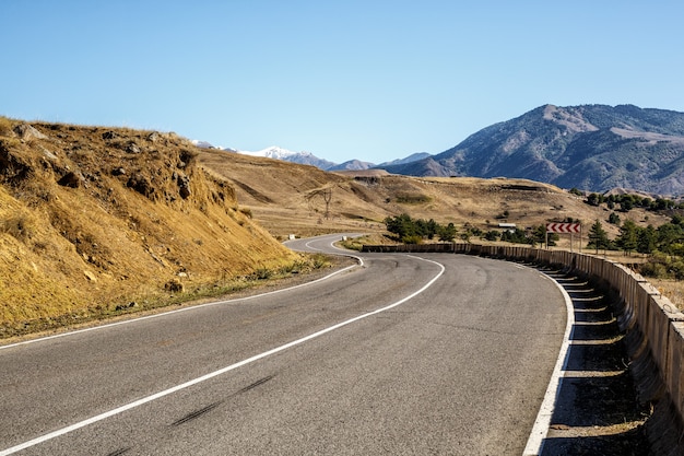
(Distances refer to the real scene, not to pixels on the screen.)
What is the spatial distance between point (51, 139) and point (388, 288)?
45.1 feet

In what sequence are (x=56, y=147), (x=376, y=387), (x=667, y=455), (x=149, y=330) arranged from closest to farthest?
(x=667, y=455) → (x=376, y=387) → (x=149, y=330) → (x=56, y=147)

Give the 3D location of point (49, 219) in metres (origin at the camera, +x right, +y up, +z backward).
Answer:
(-8.53, 0.26, -17.39)

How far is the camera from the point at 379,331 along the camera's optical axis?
11086mm

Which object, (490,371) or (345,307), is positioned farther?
(345,307)

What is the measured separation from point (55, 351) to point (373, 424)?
5775 millimetres

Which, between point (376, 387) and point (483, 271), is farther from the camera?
point (483, 271)

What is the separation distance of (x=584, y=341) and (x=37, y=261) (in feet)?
42.3

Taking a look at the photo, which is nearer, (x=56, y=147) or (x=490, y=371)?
(x=490, y=371)

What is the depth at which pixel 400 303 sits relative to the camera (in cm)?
1527

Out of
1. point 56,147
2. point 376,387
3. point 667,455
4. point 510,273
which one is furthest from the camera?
point 510,273

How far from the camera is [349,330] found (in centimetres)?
1112

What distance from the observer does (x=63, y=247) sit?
1655cm

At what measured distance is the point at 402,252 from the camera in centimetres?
5491

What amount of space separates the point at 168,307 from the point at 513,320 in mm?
8042

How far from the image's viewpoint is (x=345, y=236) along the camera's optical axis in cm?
7662

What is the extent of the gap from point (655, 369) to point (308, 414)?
14.2 feet

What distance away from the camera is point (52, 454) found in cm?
513

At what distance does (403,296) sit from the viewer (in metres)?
16.7

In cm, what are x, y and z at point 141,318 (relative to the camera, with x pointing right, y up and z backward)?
(-425, -192, -1262)

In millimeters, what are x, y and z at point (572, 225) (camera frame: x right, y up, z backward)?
(13382, 127, -34656)

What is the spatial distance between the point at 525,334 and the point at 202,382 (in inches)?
250

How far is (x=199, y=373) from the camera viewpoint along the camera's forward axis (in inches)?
310
